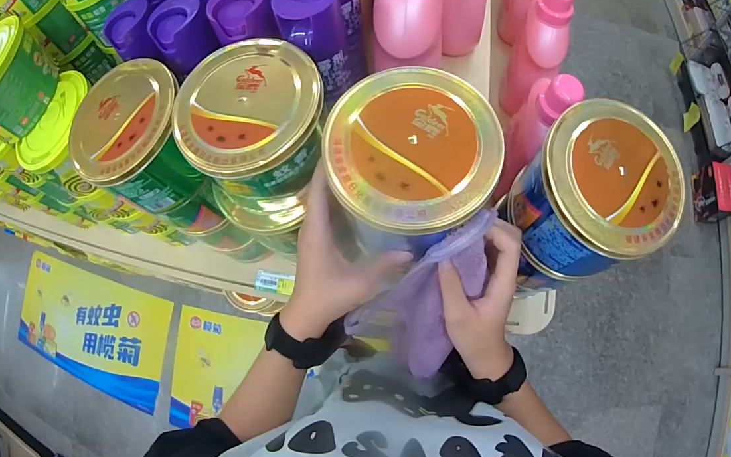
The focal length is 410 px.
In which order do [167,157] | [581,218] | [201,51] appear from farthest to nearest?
[167,157]
[201,51]
[581,218]

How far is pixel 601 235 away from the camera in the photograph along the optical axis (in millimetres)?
271

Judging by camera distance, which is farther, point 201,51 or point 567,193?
point 201,51

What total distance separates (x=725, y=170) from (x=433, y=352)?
1.813m

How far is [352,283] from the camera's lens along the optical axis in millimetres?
354

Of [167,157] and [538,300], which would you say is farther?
[538,300]

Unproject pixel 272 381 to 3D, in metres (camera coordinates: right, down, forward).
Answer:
(-0.087, 0.144, 0.356)

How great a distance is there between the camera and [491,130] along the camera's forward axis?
29.6cm

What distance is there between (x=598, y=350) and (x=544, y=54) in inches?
48.56

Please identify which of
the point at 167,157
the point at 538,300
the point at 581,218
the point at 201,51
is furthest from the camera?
the point at 538,300

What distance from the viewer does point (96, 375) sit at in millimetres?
1421

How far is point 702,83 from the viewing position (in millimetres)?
1454

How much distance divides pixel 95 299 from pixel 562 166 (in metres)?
1.863

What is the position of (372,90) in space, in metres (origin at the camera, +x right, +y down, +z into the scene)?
(0.005, -0.111, 0.315)

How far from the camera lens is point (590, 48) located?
165.6 cm

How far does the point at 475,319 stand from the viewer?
333mm

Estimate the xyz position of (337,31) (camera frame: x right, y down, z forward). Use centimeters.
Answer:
(-2.9, -19.2, 36.6)

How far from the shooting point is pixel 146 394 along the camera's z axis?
139.4 centimetres

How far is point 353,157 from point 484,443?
0.238 m

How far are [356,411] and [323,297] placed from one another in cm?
10.3

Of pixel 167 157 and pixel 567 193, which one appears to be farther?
pixel 167 157

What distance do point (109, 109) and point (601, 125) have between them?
0.466 m

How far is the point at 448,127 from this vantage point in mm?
301
